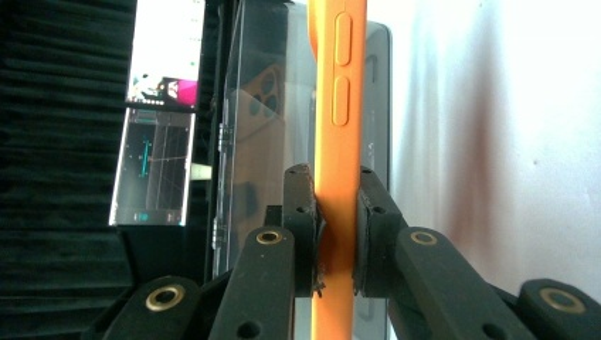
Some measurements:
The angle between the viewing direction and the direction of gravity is 72 degrees.
